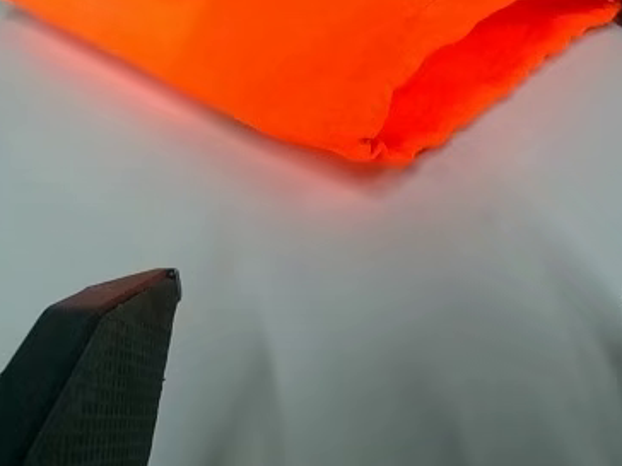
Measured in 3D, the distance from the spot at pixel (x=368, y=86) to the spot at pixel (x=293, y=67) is 0.027 m.
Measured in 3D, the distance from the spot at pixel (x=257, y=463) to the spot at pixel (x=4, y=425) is 0.068 m.
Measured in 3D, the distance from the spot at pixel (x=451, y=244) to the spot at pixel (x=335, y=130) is 0.042 m.
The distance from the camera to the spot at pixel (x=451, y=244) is 0.158 m.
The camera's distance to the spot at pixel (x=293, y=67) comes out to 0.188 m.
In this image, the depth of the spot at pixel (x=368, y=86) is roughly 0.172 m.
